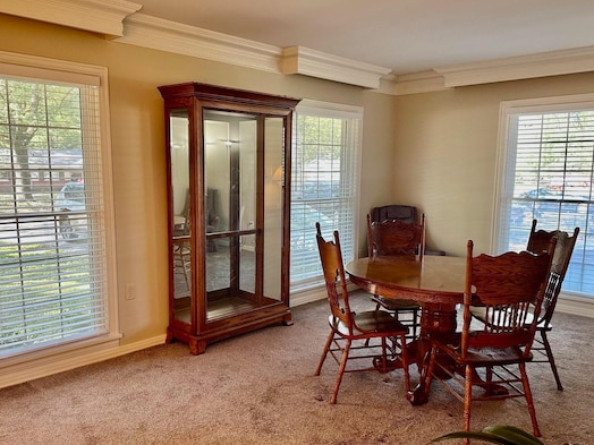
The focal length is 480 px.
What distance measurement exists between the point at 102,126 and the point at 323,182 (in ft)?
7.78

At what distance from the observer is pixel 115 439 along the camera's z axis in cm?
234

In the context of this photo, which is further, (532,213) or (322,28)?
(532,213)

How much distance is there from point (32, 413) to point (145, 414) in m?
0.62

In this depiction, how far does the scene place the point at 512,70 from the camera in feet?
15.3

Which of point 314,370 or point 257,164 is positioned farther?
point 257,164

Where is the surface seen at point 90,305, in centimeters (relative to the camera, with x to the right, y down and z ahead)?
(-143, 57, 328)

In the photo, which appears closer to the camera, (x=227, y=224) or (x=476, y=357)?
(x=476, y=357)

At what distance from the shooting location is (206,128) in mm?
3443

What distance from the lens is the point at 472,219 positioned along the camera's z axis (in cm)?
520

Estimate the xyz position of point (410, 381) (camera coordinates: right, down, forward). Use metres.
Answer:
(0.72, 1.01, 3.06)

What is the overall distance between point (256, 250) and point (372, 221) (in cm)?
196

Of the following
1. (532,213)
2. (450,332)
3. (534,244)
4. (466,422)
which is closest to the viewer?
(466,422)

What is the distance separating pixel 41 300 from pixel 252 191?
173 cm

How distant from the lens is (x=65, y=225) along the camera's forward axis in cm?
312

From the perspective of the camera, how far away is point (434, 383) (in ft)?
10.1

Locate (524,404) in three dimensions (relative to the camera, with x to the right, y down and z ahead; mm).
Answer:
(1307, 1052, 2798)

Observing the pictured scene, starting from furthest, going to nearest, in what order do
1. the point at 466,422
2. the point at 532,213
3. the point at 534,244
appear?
the point at 532,213, the point at 534,244, the point at 466,422

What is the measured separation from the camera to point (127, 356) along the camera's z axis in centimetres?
341

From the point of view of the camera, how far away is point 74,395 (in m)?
2.79

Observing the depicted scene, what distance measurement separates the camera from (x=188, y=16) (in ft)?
10.9

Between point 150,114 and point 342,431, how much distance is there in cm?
248

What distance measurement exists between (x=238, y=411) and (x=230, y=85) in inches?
101
